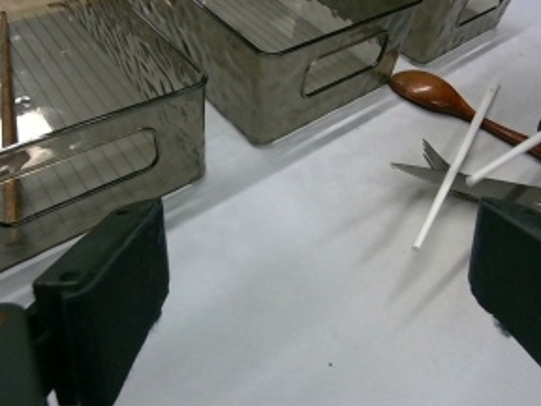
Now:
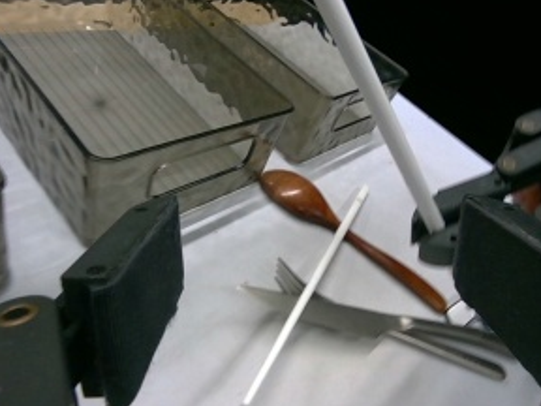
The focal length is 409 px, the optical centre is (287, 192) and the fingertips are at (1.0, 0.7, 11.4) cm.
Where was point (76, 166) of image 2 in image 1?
[244, 68]
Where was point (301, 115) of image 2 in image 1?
[424, 14]
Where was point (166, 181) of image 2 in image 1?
[312, 81]
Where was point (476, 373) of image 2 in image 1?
out of view
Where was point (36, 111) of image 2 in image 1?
[204, 29]
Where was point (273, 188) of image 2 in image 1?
[404, 87]
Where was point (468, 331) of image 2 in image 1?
out of view
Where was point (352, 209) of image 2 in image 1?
[485, 99]
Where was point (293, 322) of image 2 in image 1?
[445, 193]
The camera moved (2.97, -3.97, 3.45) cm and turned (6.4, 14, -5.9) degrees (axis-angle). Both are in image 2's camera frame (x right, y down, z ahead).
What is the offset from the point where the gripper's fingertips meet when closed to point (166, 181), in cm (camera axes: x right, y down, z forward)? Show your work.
In image 1: (312, 81)
Lens distortion: small
Corrected for the turn = (312, 81) rotated by (-6.4, -14, 5.9) degrees = (221, 126)
Shift in x = 221 − 166 = 55 px
Pixels from centre = 221 − 287 = -66 px
Depth = (focal length × move right − pixels from centre × move ahead) ÷ shift = (409 × 2.97 − (-66) × 3.45) ÷ 55 = (1214.73 − (-227.7)) ÷ 55 = 1442.43 ÷ 55 = 26.2 cm
Right of the camera = (x − centre x) × depth ÷ focal length = (166 − 287) × 26.2 ÷ 409 = -7.8 cm
Down from the camera = (y − centre y) × depth ÷ focal length = (181 − 192) × 26.2 ÷ 409 = -0.7 cm
From the fingertips = (right, down, depth) − fingertips = (-7.8, -0.7, 26.2) − (1.0, 0.7, 11.4) = (-8.8, -1.4, 14.8) cm
If I closed now, would that point be between the fingertips? no
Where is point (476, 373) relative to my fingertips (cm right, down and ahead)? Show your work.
In image 1: out of view, so can't triangulate
Depth ≈ 28.8 cm
Right of the camera ≈ 13.4 cm
Down from the camera ≈ 12.9 cm
From the fingertips = (right, down, depth) − fingertips = (13.4, 12.9, 28.8) − (1.0, 0.7, 11.4) = (12.4, 12.2, 17.4) cm
If I closed now, would that point be between the fingertips? no
